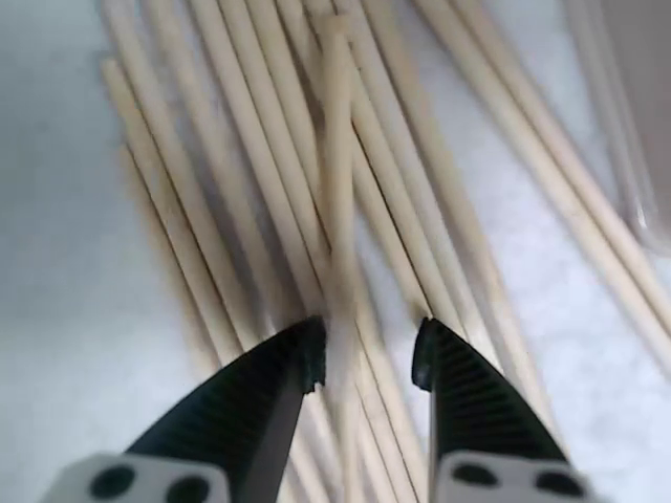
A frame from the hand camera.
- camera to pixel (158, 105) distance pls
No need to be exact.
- 5 in
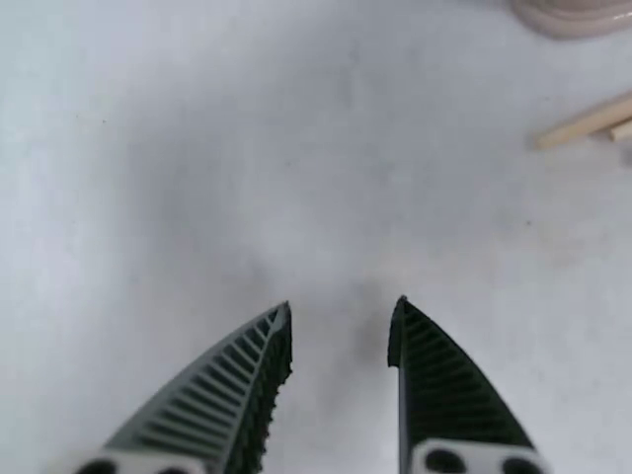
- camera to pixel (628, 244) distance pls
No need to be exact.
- 6 in
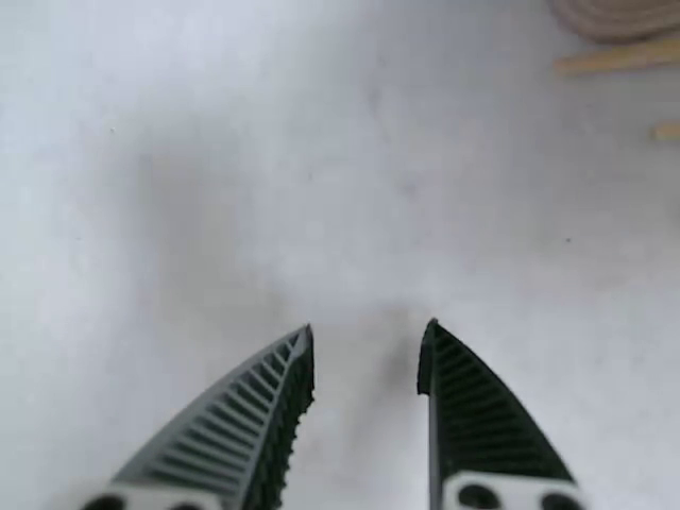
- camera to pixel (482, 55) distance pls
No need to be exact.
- 6 in
